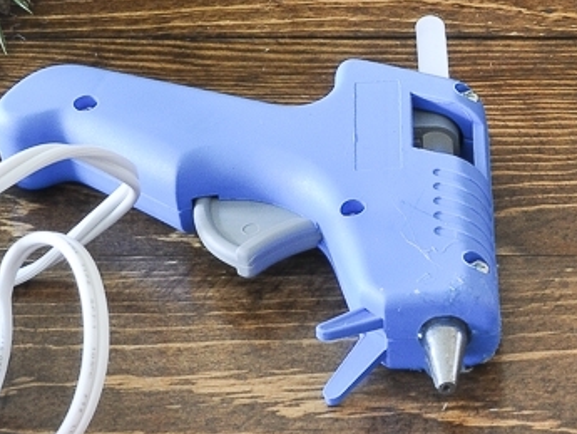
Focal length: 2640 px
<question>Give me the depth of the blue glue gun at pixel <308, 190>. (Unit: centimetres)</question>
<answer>62.8 cm</answer>
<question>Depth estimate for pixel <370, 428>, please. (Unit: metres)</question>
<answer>0.607 m</answer>
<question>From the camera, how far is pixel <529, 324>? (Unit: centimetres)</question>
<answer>63.0 cm</answer>
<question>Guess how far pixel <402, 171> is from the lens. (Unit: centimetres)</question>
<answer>62.6 cm</answer>
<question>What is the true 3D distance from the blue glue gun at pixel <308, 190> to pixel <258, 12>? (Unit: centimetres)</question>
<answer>10.7 cm</answer>
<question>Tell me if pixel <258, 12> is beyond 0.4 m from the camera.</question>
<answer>Yep</answer>
